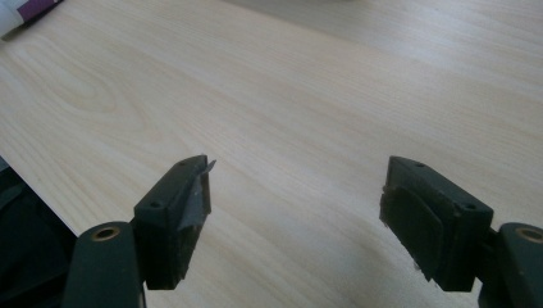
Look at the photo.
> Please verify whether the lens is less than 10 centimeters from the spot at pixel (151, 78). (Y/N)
N
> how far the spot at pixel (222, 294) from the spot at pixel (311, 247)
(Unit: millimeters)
44 millimeters
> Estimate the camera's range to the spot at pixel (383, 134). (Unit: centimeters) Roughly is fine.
15 centimeters
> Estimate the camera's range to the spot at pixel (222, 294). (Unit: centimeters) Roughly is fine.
12 centimeters
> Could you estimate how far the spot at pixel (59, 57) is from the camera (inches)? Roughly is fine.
8 inches
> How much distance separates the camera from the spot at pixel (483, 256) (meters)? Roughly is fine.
0.07 meters
